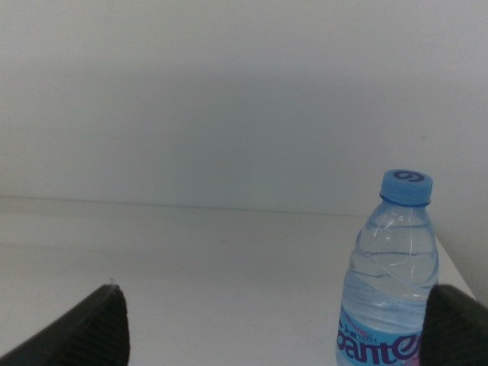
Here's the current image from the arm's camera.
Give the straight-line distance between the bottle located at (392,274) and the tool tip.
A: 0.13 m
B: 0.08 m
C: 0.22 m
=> C: 0.22 m
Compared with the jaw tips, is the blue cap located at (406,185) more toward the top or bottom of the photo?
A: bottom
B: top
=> B: top
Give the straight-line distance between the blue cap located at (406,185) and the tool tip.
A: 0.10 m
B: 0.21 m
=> B: 0.21 m
